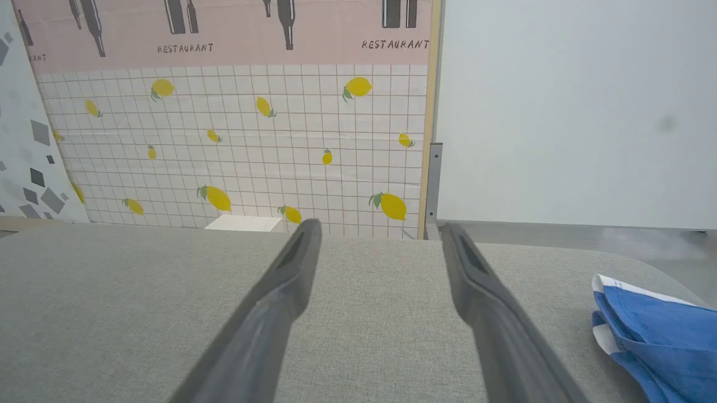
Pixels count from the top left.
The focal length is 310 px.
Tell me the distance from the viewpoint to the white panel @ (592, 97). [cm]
88.5cm

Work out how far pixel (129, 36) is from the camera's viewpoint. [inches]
34.4in

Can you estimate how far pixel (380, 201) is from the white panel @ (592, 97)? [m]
0.716m

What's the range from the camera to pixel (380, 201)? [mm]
952mm

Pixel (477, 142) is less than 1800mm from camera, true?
yes

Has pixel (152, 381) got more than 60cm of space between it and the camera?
no

